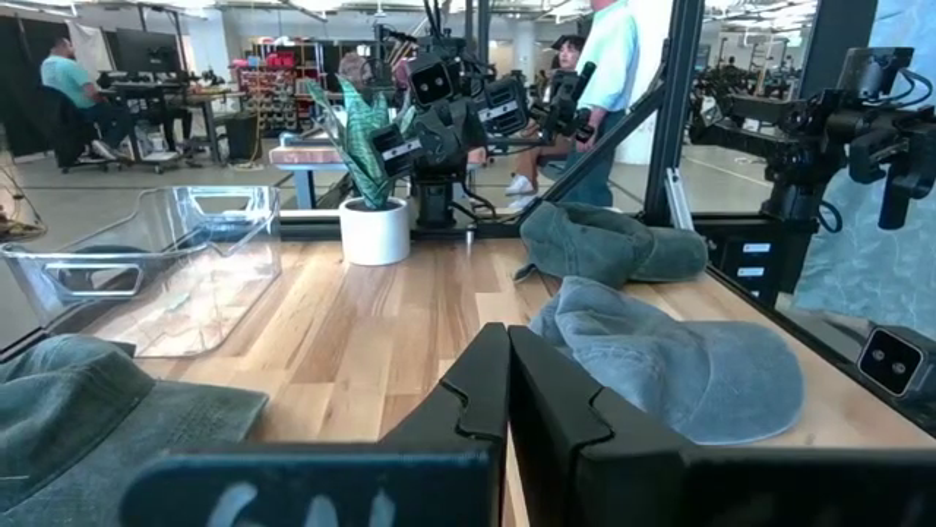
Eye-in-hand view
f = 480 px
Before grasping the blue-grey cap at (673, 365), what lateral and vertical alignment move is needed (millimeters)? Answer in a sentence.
I'd say 140 mm to the right and 133 mm down.
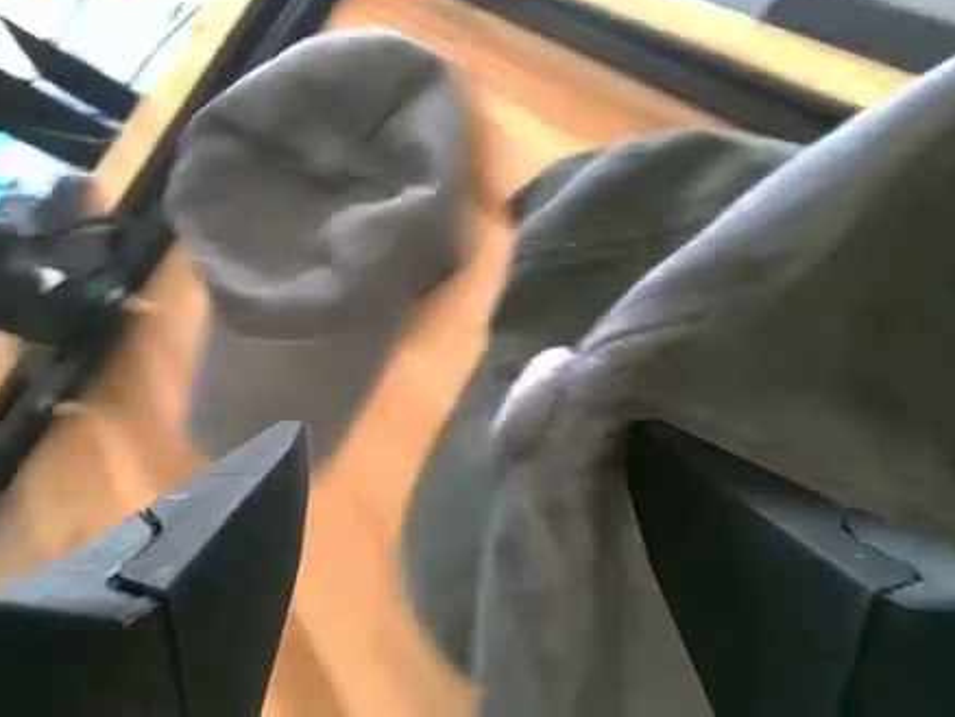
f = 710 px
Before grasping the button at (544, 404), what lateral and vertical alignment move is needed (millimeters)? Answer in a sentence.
I'd say 7 mm to the right and 11 mm up.
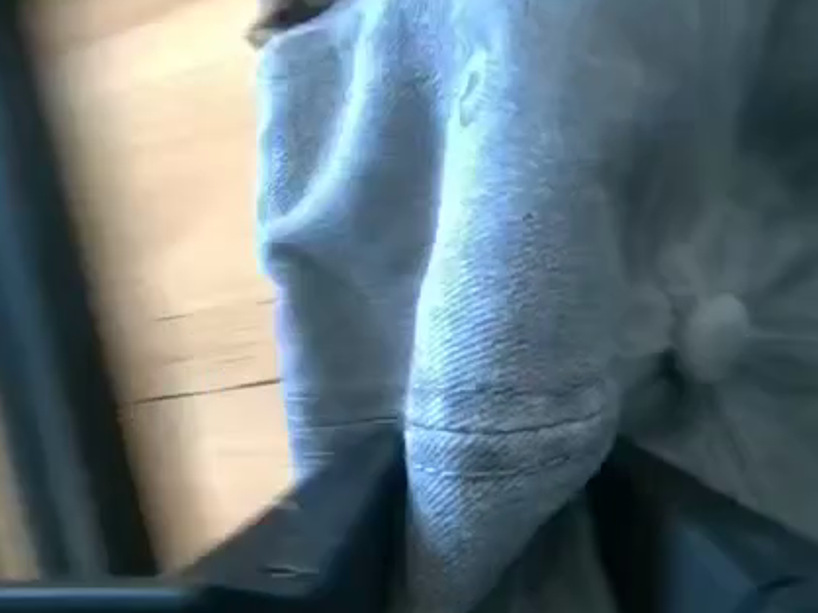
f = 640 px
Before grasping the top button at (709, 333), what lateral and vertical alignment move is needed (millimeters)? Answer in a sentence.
I'd say 37 mm to the right and 19 mm up.
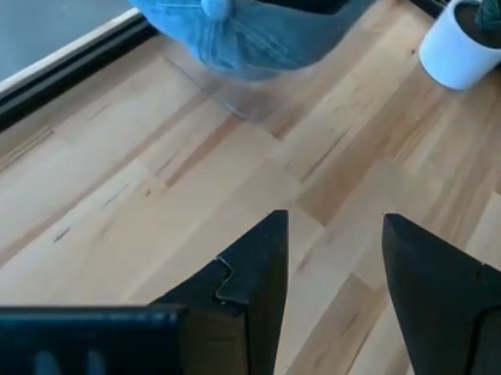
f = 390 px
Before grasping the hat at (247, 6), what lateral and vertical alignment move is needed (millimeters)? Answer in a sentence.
I'd say 47 mm to the left and 66 mm up.
